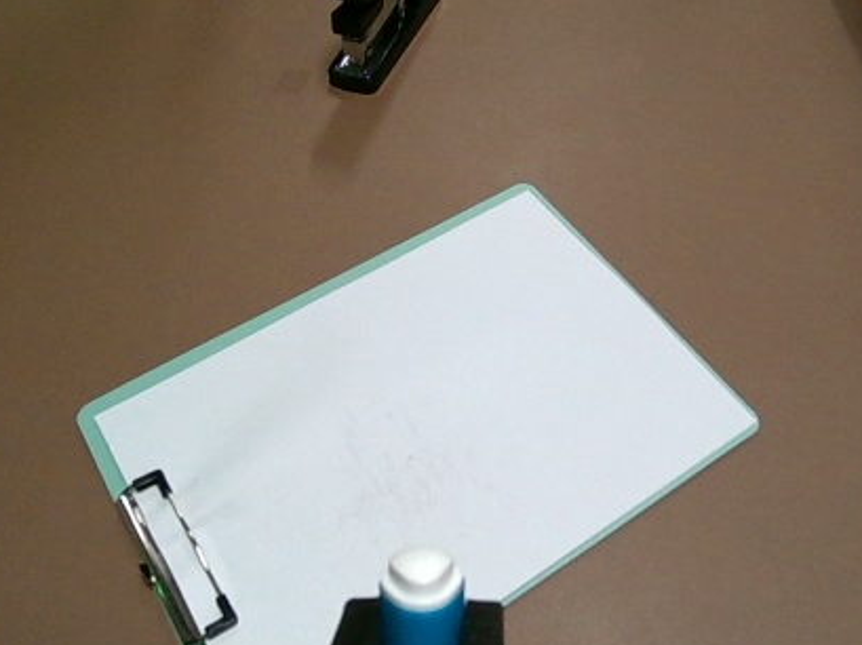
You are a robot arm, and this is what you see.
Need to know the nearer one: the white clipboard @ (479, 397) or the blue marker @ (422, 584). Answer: blue marker
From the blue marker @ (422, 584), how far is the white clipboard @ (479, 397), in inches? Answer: 12.4
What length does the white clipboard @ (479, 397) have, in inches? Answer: 12.1
